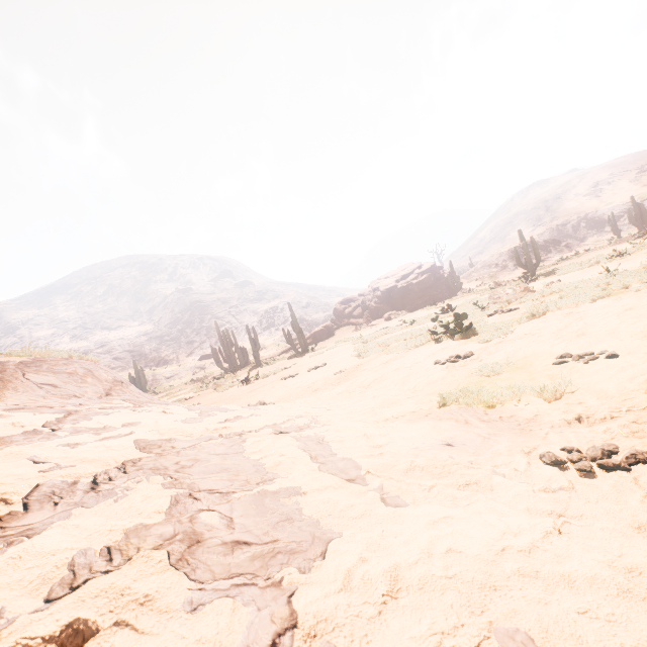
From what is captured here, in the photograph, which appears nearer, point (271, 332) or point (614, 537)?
point (614, 537)

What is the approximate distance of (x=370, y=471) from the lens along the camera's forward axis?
1.73 m

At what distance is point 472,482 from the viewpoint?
1.60m

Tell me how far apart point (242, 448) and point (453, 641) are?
160cm

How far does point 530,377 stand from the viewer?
12.3ft

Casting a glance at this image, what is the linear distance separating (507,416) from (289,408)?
2.64 m

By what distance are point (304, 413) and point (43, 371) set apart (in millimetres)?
3472

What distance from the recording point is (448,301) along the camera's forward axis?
25.7m

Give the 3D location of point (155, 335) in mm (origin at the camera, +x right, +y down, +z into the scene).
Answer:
(-35511, 2453, 68250)

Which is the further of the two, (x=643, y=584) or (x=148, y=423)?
(x=148, y=423)

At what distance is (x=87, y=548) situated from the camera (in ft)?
3.07

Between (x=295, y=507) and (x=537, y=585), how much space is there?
0.82 meters

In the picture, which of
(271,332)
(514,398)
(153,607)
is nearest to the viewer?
(153,607)

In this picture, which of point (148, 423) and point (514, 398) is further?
point (514, 398)

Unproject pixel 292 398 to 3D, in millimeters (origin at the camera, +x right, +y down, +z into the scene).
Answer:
(-690, 1684, 7234)

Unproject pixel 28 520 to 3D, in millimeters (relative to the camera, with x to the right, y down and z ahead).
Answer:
(-992, 662, 1089)

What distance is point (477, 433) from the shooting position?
244 centimetres

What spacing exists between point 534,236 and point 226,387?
65851 millimetres

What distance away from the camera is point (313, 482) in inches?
60.7

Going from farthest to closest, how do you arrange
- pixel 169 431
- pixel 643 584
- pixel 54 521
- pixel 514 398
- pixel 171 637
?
pixel 514 398
pixel 169 431
pixel 54 521
pixel 643 584
pixel 171 637

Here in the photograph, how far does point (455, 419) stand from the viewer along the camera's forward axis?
9.54 ft

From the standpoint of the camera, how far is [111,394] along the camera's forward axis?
4414mm

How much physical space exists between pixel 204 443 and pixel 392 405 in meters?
2.55
